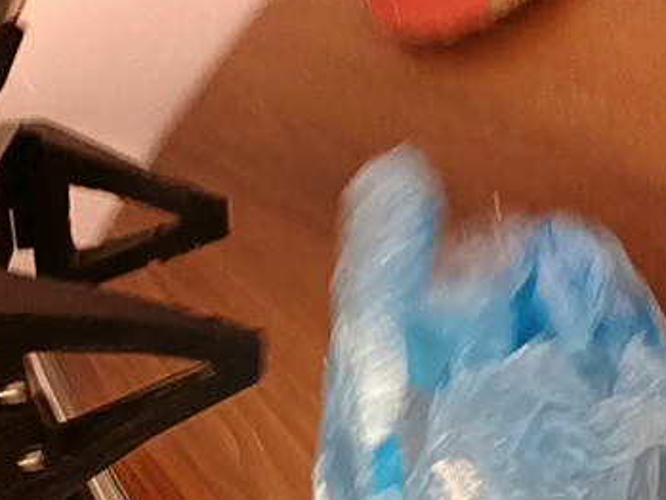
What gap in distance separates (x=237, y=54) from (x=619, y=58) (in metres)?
0.36

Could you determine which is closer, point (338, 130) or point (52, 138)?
point (52, 138)

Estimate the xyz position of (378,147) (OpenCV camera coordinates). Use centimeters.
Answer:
(2.8, -6.4, 40.2)

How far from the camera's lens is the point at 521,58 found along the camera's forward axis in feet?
1.19

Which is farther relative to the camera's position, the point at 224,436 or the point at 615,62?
the point at 224,436

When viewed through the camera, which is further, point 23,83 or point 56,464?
point 23,83

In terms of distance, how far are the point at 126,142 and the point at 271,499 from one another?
1.324 ft

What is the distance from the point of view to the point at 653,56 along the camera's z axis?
307 mm

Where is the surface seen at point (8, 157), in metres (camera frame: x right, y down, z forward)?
(-0.104, -0.032, 0.189)

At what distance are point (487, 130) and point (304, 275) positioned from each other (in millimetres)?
138

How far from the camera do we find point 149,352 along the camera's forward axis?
0.15 m

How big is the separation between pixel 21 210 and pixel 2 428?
0.324ft

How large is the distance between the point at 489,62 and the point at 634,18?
92 mm

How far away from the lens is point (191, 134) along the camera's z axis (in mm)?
560

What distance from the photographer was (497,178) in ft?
1.10

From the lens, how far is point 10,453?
0.14 meters

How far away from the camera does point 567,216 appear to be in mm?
300

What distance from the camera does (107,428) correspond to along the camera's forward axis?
0.506 ft

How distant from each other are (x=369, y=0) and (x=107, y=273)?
310 millimetres

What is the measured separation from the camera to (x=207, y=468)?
1.234 feet

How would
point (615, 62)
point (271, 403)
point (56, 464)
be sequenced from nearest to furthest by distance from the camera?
1. point (56, 464)
2. point (615, 62)
3. point (271, 403)

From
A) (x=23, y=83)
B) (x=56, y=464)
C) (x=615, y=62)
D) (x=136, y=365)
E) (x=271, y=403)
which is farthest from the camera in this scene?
(x=23, y=83)

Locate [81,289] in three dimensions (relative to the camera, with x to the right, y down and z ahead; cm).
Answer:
(-5.7, 0.8, 13.9)
